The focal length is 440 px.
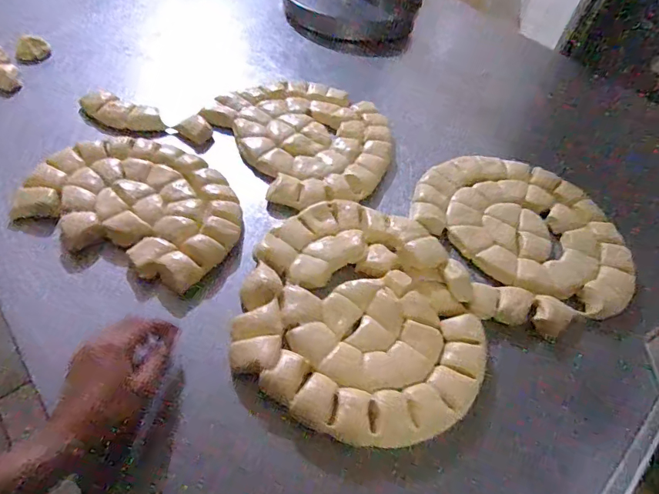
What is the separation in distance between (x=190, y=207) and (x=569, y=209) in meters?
0.539

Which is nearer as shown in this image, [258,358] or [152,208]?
[258,358]

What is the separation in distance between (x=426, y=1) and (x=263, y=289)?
951mm

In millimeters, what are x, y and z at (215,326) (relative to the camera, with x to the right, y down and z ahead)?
(-124, 87, 480)

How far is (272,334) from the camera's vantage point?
465mm

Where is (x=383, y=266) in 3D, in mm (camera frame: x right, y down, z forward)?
(66, 24, 541)

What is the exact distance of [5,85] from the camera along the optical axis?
2.316 feet

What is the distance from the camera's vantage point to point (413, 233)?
0.553m

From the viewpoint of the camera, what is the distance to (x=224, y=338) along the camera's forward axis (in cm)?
47.0

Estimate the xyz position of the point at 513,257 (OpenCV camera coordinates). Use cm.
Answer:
(24.2, 1.4, 57.5)

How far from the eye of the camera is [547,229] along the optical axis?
617 millimetres

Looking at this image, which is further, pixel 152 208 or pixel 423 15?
pixel 423 15

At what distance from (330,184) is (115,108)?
359 millimetres

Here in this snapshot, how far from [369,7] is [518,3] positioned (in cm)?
158.2

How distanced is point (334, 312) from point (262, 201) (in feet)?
0.653

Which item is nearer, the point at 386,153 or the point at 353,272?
the point at 353,272

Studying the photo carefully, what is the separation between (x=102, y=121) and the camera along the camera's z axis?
0.663m

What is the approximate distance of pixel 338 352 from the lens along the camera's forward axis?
0.462m

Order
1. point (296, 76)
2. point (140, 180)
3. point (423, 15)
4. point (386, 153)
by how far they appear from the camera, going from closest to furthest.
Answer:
point (140, 180) < point (386, 153) < point (296, 76) < point (423, 15)

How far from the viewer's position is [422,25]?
1089mm

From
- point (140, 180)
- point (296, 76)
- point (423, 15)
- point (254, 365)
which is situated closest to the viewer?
point (254, 365)

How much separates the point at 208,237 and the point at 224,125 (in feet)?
0.878

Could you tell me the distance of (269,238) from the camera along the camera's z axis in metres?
0.539
